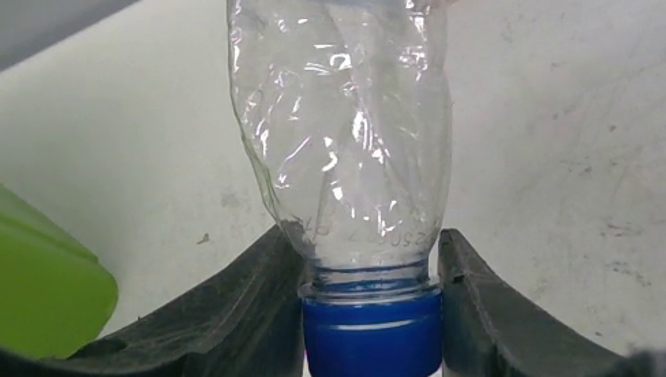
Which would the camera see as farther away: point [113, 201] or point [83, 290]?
Looks like point [113, 201].
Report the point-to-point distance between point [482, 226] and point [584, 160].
About 9.6 cm, straight-line.
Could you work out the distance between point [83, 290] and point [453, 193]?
Close to 29.7 cm.
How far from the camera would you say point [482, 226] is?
The depth is 45.2 cm.
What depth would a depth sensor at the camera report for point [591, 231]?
Around 42.8 cm.
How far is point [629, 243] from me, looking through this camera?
41.7 cm, roughly.
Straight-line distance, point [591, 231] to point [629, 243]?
approx 2.8 cm
